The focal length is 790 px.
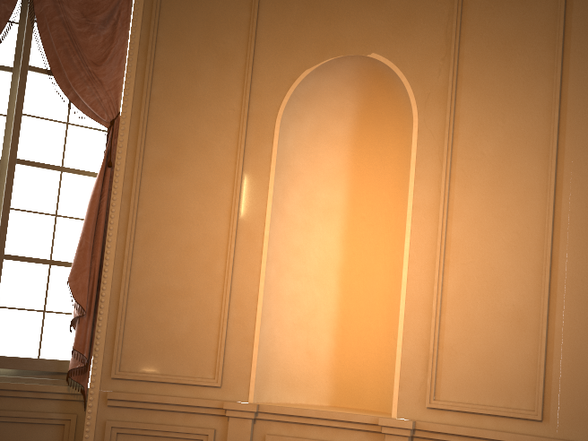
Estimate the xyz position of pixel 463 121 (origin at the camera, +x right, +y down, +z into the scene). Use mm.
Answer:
(1007, -587, 4702)

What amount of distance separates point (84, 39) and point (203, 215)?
4.59 feet

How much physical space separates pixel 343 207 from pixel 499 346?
1.62 m

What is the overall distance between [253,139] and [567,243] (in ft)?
7.06

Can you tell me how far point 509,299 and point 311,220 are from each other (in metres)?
1.60

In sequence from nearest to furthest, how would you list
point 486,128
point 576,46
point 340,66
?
point 576,46 → point 486,128 → point 340,66

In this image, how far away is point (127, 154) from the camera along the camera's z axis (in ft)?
17.4

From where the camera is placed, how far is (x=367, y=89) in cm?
540

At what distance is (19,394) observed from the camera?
17.0 feet

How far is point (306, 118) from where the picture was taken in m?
5.44

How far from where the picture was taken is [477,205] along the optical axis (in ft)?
14.9

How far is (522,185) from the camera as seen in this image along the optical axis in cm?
438

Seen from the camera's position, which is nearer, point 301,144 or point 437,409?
point 437,409

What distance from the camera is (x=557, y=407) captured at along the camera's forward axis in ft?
13.1

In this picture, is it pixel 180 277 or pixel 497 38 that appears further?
pixel 180 277

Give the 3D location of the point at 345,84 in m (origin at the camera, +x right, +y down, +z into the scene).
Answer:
(0.35, -0.91, 5.41)

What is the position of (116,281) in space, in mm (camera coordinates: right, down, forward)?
(-1127, 391, 5173)

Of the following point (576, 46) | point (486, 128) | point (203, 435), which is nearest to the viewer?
point (576, 46)

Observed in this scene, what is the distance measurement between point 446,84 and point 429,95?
0.12 meters

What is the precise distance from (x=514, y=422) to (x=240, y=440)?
5.57 ft

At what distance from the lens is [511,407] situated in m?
4.17

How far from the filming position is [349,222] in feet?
17.8
